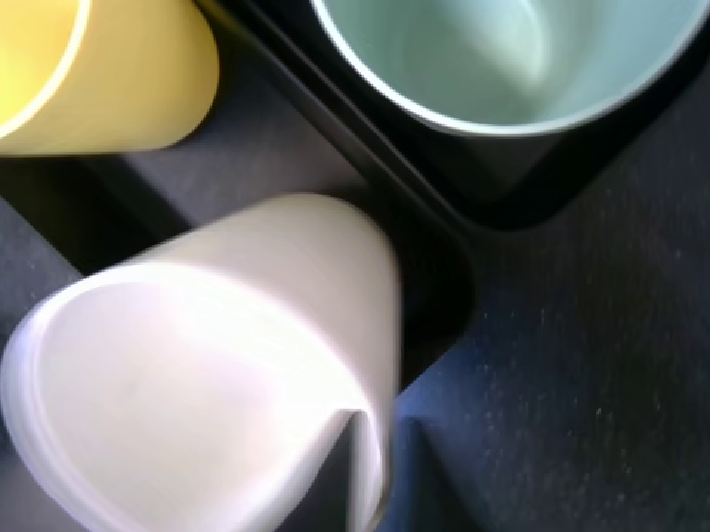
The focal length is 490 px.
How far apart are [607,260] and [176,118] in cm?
15.4

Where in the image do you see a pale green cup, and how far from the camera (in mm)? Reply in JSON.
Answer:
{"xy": [503, 59], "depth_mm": 159}

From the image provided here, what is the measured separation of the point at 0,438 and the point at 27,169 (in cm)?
11.0

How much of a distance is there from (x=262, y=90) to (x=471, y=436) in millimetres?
150

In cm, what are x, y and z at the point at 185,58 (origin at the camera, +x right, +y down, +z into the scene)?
(-5.0, -6.1, 14.6)

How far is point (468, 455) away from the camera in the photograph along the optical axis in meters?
0.18

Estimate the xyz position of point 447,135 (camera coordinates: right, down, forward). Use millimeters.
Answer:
(32, -46, 168)

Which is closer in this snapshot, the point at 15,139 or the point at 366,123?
the point at 15,139

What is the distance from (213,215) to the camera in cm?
18.1

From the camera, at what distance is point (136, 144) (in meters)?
0.15

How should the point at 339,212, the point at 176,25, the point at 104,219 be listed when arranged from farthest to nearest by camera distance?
the point at 104,219, the point at 339,212, the point at 176,25

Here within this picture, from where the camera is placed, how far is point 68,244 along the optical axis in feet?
0.62

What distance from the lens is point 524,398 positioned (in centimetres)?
17.9

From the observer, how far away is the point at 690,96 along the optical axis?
0.16m

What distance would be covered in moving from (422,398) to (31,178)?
0.17 meters

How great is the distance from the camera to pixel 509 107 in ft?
0.52

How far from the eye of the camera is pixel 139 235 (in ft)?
0.61

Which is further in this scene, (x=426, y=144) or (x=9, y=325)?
(x=9, y=325)
